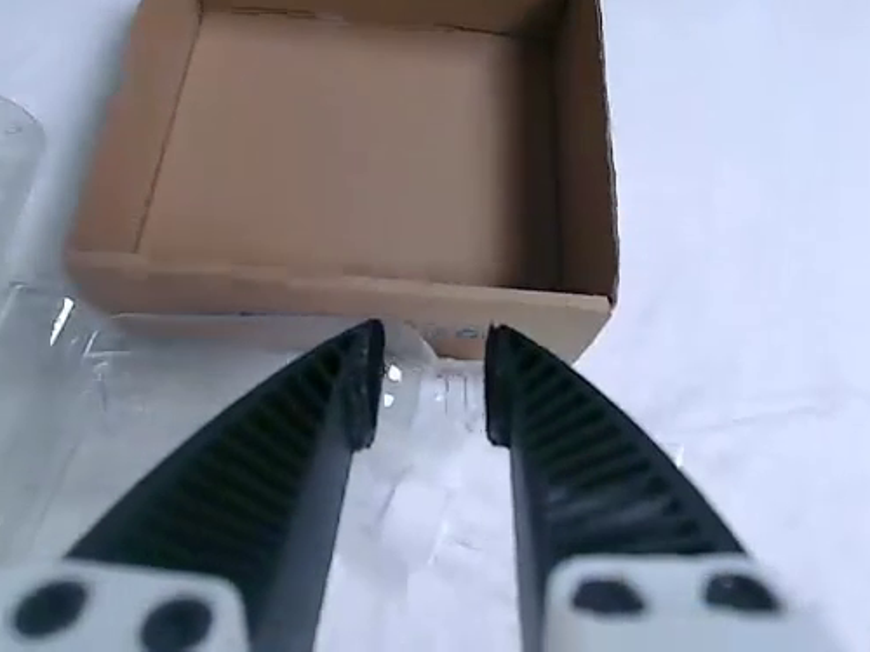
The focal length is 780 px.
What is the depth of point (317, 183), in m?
0.299
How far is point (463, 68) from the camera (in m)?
0.336
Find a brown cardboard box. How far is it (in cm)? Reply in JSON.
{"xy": [359, 120], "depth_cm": 31.6}
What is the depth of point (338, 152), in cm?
30.7
